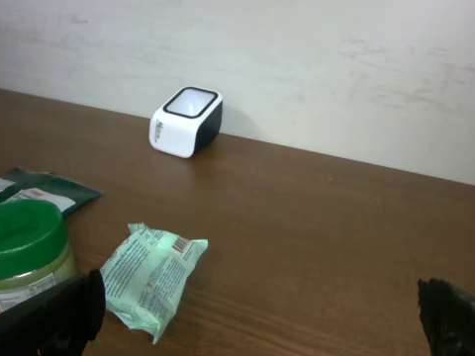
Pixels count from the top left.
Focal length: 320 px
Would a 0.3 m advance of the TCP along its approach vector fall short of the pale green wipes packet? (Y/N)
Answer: N
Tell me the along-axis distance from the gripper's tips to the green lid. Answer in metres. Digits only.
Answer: 0.099
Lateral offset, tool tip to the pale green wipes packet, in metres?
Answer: 0.092 to the left
